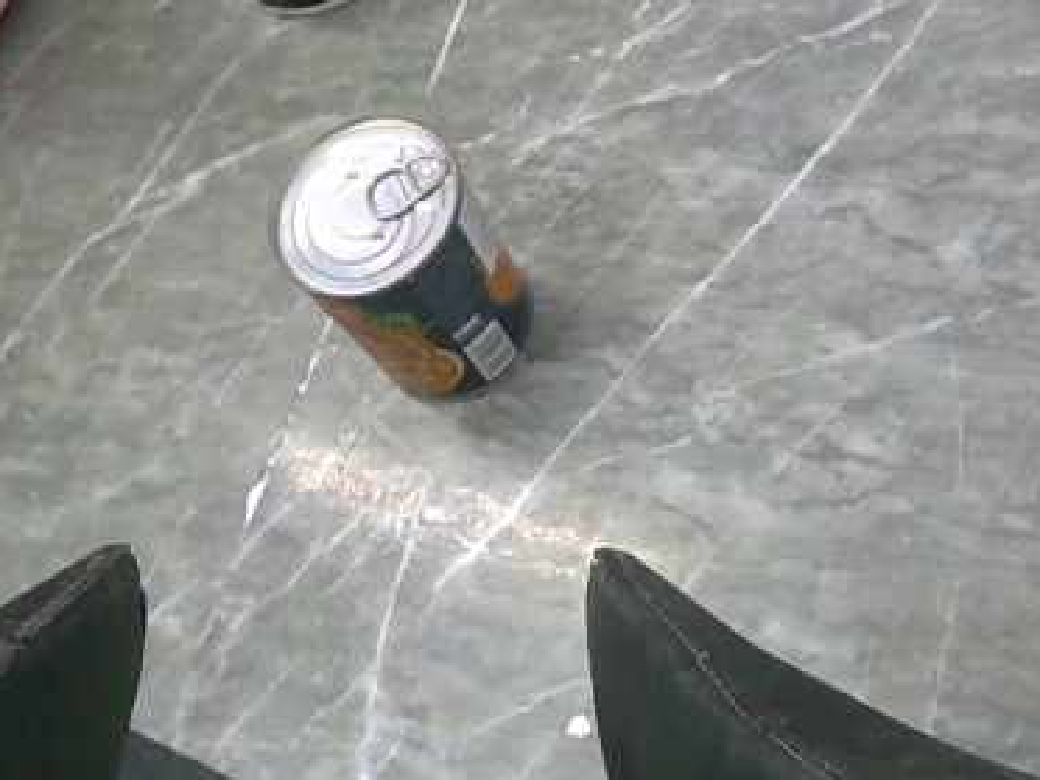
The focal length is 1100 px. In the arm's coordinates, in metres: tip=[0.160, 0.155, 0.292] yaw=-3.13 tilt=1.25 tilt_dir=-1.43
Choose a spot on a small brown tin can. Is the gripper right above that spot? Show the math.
Small brown tin can: at (381, 230)
Spot straight below the gripper: (683, 743)
Offset right in the picture: about -0.076 m
Offset up in the picture: about 0.171 m
Picture right, in the arm's axes = (cos(yaw), sin(yaw)) = (cos(-3.13), sin(-3.13)) = (-1.000, -0.012)
Picture up, in the arm's axes = (-sin(yaw), cos(yaw)) = (0.012, -1.000)
Move = offset right * picture right + offset up * picture up = -0.076 * (-1.000, -0.012) + 0.171 * (0.012, -1.000) = (0.078, -0.170) m
Goal = tip + move = (0.160, 0.155) + (0.078, -0.170) = (0.238, -0.015) m
Length of the move = sqrt(0.078^2 + (-0.170)^2) = 0.187 m
Lined up (within 0.02 m)? 0.187 >= 0.02, so no
